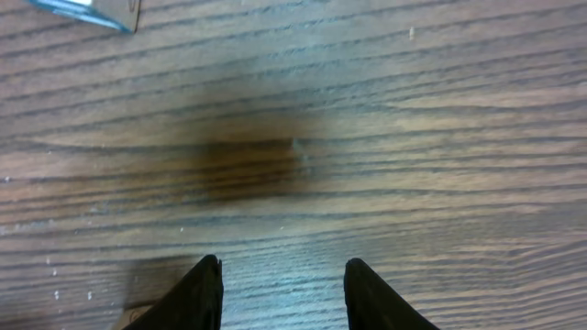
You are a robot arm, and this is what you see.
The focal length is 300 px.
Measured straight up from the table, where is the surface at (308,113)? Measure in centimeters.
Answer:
Its height is 0.0 centimetres.
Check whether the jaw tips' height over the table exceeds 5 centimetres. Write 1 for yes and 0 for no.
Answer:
0
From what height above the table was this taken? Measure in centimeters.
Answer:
It's 12.0 centimetres up.
